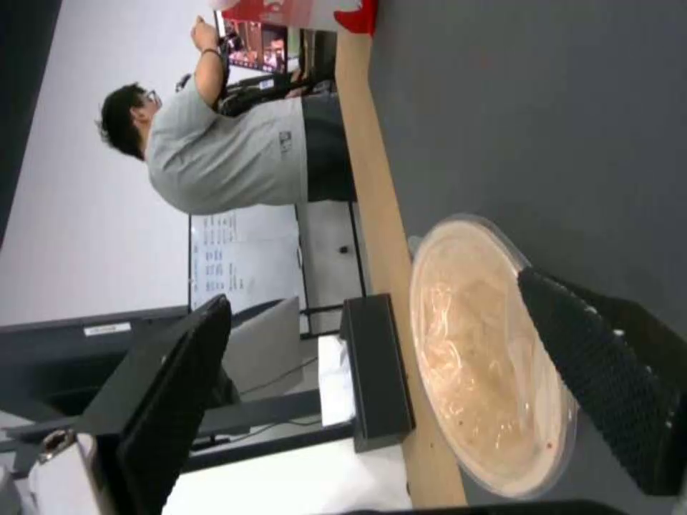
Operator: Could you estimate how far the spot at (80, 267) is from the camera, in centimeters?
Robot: 285.5cm.
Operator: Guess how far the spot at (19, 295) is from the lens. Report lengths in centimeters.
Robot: 272.2cm.
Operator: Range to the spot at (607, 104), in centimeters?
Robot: 21.2cm.
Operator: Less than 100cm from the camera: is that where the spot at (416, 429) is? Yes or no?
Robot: Yes.
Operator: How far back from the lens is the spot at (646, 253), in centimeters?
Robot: 19.7cm.
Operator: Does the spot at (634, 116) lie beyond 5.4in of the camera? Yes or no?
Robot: Yes.
